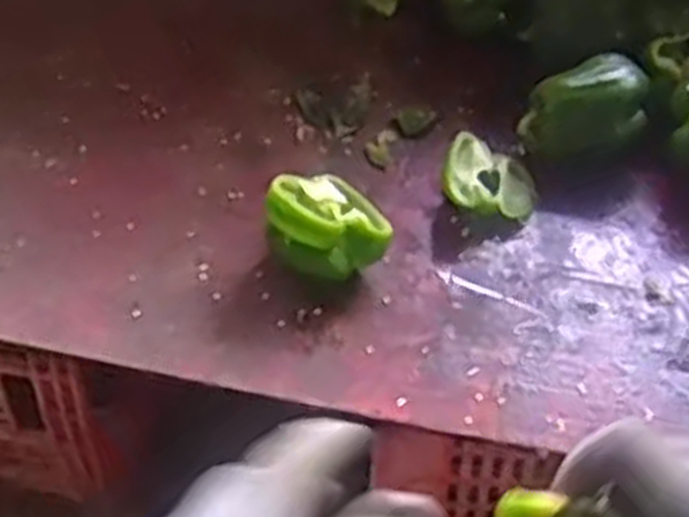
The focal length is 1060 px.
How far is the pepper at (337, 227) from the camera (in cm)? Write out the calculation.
Edge pixels: (265, 226), (392, 226)
Actual size ≈ 8.8 cm
Size in pixels = 392 - 265 = 127 px
Distance from the camera = focal length * actual size / size in pixels = 1060 * 8.8 / 127 = 73.4 cm
